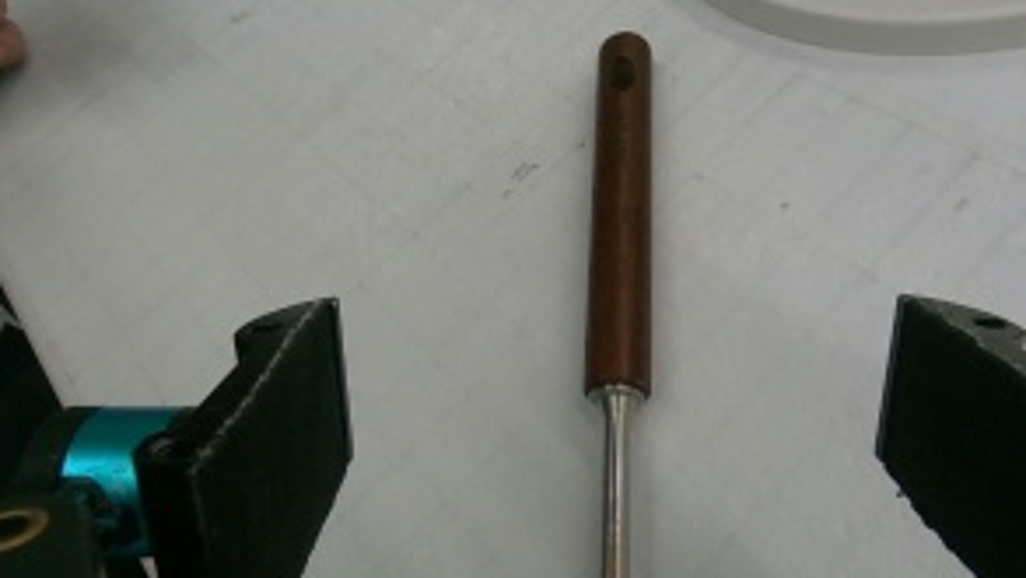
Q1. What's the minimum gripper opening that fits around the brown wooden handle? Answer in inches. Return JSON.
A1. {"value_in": 0.6}

